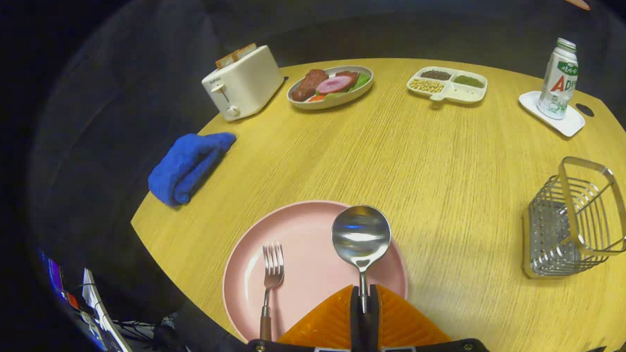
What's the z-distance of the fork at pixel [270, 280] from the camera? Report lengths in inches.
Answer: 9.1 in
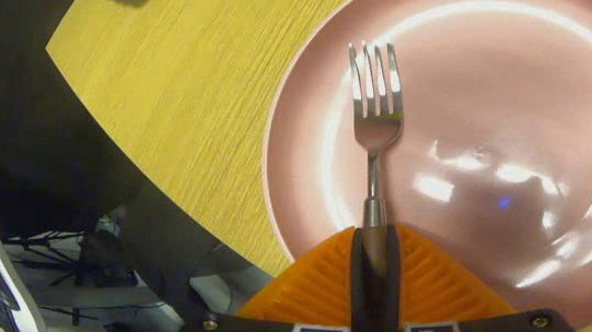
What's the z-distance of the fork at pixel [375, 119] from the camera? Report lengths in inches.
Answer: 6.5 in
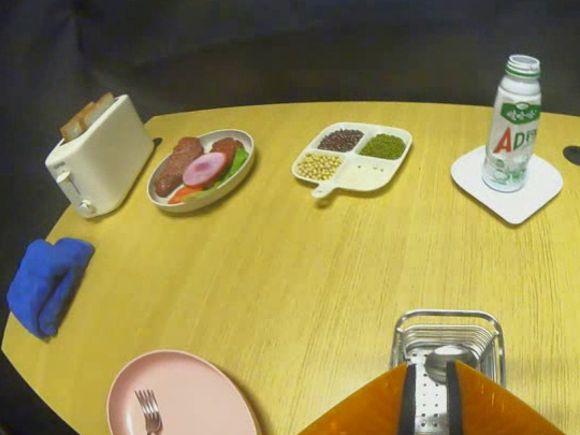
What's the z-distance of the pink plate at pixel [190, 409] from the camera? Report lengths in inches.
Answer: 12.0 in
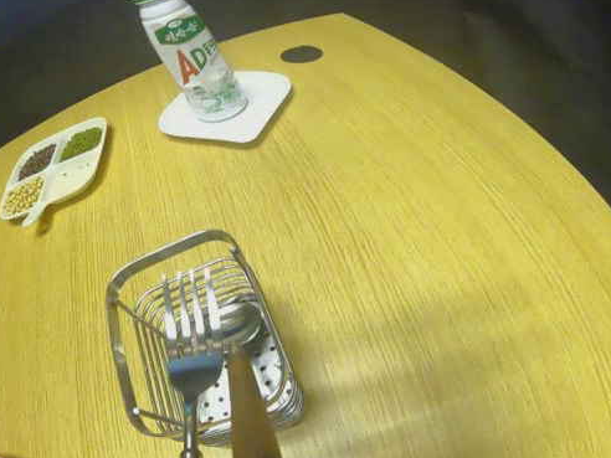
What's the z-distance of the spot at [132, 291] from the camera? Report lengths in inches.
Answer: 12.1 in
